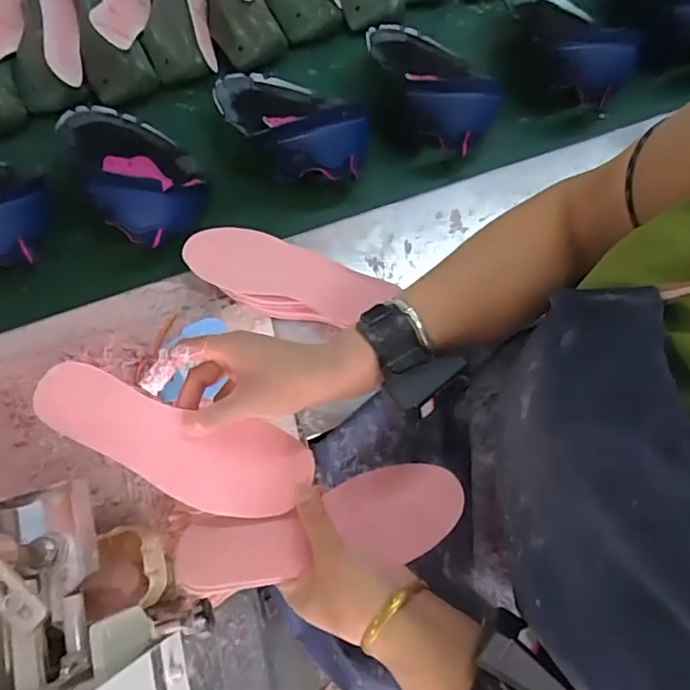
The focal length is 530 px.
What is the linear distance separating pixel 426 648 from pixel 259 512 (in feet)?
0.518

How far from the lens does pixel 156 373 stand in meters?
0.421

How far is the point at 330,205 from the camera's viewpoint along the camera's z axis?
704 millimetres

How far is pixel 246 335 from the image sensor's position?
0.421 m

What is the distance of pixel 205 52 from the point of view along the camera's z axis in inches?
29.04

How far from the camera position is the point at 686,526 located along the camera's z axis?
0.672 ft

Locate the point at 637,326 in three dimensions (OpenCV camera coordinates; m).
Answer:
(0.131, -0.008, 0.237)

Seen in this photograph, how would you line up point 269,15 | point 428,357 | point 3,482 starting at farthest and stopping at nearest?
point 269,15 → point 3,482 → point 428,357

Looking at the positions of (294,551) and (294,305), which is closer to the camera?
(294,551)

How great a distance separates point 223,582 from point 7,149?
0.669 metres

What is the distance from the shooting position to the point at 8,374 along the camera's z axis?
23.37 inches

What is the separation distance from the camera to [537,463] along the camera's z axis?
293 mm

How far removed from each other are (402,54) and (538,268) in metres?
0.529

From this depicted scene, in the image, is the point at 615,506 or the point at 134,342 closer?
the point at 615,506

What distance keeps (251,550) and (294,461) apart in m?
0.075

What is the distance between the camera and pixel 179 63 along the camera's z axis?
752 millimetres

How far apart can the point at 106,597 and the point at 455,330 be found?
41.5 cm

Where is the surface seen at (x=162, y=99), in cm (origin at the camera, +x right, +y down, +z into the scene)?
(-26.2, -35.4, 76.3)

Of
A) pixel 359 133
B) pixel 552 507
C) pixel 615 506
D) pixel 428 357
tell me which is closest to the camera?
pixel 615 506

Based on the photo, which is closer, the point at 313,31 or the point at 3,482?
the point at 3,482

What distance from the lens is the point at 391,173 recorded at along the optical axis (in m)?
0.697

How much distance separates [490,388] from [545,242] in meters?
0.171

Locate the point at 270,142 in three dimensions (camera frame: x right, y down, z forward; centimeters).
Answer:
(-8.8, -23.8, 62.2)
